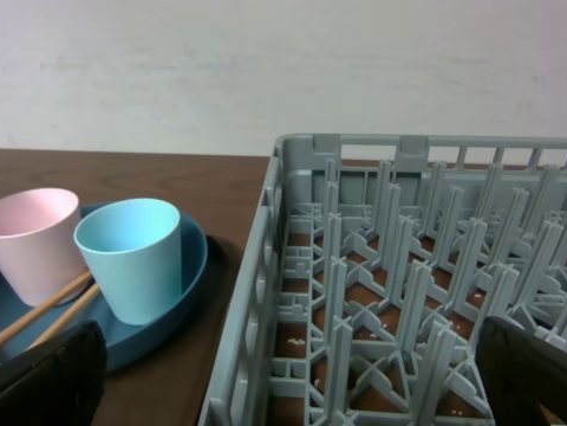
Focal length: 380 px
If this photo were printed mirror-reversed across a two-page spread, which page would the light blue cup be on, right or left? right
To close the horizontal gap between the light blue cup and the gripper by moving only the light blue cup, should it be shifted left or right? right
